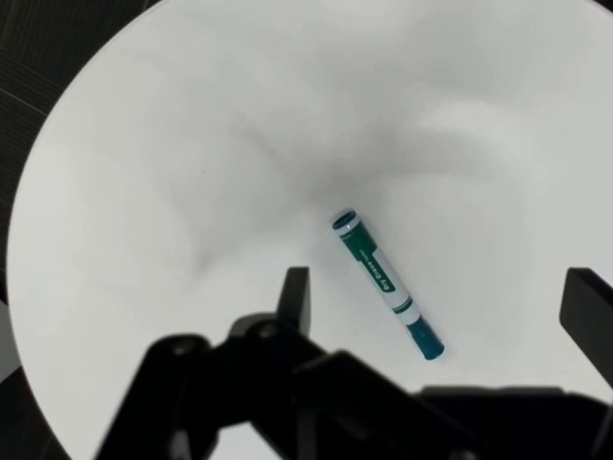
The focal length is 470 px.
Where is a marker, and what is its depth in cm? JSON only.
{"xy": [387, 282], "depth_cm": 35.6}
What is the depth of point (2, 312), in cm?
108.8
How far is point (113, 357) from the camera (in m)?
0.406
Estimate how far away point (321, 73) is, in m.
0.316
